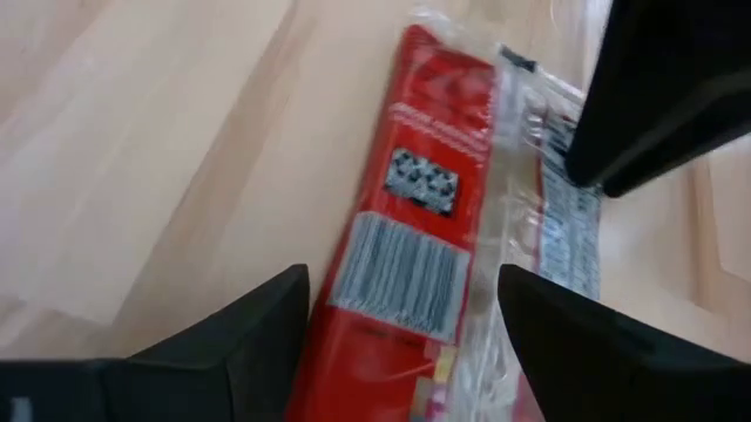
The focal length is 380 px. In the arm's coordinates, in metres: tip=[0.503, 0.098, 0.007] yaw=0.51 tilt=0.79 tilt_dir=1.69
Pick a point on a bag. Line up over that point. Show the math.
Bag: pixel (424, 235)
Going straight down, the gripper lands at: (408, 278)
Offset right in the picture ≈ 0.005 m
Offset up in the picture ≈ 0.013 m
Picture right, in the arm's axes = (cos(yaw), sin(yaw)) = (cos(0.51), sin(0.51)) = (0.873, 0.488)
Picture up, in the arm's axes = (-sin(yaw), cos(yaw)) = (-0.488, 0.873)
Move = offset right · picture right + offset up · picture up = 0.005 · (0.873, 0.488) + 0.013 · (-0.488, 0.873) = (-0.002, 0.014) m
Goal = tip + move = (0.503, 0.098) + (-0.002, 0.014) = (0.501, 0.112) m
Distance to move = √((-0.002)² + 0.014²) = 0.014 m
Lined up to begin with (within 0.02 m)? 0.014 < 0.02, so yes
